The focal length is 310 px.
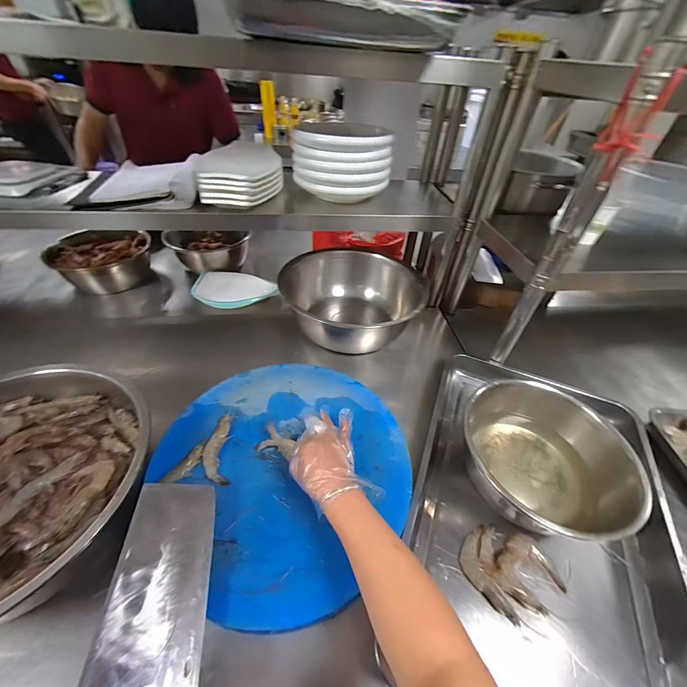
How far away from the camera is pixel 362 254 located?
2.842ft

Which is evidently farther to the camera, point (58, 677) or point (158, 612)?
point (58, 677)

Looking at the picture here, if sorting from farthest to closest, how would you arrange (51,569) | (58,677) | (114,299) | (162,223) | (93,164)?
(162,223)
(93,164)
(114,299)
(58,677)
(51,569)

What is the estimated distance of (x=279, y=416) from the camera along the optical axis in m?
0.58

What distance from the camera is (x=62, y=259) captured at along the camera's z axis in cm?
86.2

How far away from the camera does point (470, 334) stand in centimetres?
104.5

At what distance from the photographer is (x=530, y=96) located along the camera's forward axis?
0.61m

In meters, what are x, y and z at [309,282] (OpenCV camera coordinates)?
(-0.090, -0.164, 0.835)

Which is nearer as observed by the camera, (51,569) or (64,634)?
(51,569)

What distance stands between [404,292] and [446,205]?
1.291ft

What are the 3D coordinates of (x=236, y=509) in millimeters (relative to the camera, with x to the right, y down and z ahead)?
(-159, 247, 465)

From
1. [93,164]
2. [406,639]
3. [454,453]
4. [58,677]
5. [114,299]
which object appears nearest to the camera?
[406,639]

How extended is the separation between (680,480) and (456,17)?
35.58 inches

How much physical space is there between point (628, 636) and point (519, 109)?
2.985ft

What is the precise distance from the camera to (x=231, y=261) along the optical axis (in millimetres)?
1053

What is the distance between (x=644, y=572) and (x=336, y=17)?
3.262ft

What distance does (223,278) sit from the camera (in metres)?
1.01

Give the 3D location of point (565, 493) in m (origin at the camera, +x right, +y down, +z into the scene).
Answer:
(0.393, 0.266, 0.553)

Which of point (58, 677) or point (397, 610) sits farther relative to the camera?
point (58, 677)

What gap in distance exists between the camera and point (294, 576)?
0.41 meters

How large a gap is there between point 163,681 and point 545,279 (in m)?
0.77

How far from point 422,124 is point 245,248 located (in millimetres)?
674

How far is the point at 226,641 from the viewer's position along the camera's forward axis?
0.41 meters
